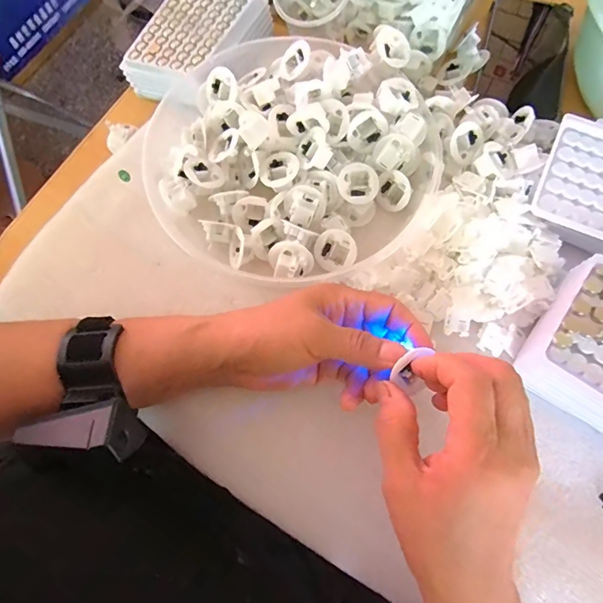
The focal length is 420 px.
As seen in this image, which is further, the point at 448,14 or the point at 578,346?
the point at 448,14

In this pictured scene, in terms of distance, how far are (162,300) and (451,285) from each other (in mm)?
227

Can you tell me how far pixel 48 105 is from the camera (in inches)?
50.92

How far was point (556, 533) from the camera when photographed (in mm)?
270

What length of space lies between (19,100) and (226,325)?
4.594 feet

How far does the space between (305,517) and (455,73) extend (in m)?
0.409

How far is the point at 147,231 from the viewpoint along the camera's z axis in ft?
1.128

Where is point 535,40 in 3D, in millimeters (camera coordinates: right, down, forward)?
(257, -286, 456)

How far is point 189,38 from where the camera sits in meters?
0.382

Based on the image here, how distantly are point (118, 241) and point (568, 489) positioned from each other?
37.8 centimetres

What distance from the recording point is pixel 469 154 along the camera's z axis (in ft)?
1.140

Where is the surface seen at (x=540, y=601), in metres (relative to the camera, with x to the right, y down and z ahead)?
(0.149, 0.187, 0.260)

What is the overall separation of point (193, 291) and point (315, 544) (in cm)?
20.3

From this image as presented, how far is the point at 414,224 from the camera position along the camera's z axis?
0.314m

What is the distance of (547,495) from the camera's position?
27.7 cm

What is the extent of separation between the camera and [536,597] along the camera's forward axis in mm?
261

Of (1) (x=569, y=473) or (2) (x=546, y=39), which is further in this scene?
(2) (x=546, y=39)

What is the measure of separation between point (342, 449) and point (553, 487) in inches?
5.60

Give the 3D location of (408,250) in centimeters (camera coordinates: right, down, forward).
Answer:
(8.1, -3.9, 31.4)

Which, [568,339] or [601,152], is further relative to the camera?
[601,152]

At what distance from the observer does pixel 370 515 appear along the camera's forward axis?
0.919ft

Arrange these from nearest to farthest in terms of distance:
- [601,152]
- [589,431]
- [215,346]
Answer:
[215,346]
[589,431]
[601,152]

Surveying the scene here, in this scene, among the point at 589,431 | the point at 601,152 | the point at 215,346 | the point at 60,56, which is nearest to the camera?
the point at 215,346
